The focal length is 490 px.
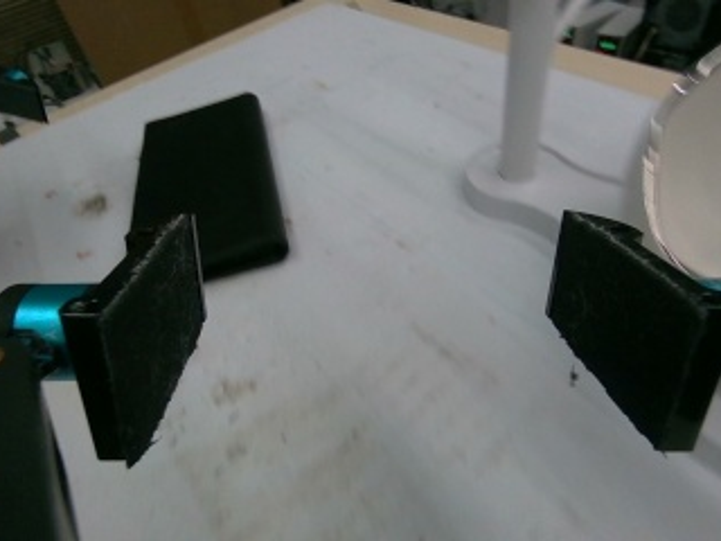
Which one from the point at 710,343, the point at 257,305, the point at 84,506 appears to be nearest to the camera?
the point at 710,343

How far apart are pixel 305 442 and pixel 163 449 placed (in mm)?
64

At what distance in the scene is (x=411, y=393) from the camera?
0.211 meters

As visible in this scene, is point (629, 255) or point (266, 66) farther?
point (266, 66)

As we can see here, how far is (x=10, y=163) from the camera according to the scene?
0.415 metres

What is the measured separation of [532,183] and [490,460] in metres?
0.156

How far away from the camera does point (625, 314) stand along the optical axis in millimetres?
87

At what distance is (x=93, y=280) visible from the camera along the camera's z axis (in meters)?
0.291

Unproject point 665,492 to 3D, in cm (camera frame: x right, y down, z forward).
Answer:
(10.5, 7.6, 17.2)

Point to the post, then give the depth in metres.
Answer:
(526, 77), 0.240 metres

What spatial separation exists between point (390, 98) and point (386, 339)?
23.4 cm

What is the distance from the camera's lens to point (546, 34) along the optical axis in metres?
0.226

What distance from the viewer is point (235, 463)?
0.658ft

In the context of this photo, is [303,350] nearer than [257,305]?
Yes

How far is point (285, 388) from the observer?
0.222 meters

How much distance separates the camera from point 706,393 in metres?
0.076

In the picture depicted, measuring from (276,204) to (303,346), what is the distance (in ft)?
0.323

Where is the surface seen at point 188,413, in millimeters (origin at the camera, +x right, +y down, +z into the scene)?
(-79, 65, 220)
